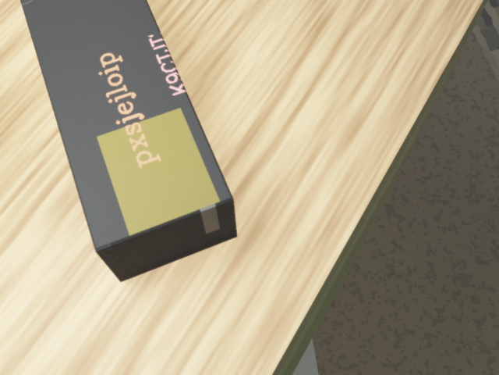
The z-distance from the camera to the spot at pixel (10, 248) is twenty-three centimetres.
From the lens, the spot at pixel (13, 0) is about twenty-nine centimetres away.
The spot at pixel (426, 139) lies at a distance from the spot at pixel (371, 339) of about thirty-nine centimetres.
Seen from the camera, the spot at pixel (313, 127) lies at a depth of twenty-five centimetres.
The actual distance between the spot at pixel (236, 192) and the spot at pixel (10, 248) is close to ten centimetres.
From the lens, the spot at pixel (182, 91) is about twenty-one centimetres away.
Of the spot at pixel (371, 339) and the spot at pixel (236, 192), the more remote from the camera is the spot at pixel (371, 339).
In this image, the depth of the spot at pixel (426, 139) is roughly one hundred one centimetres.
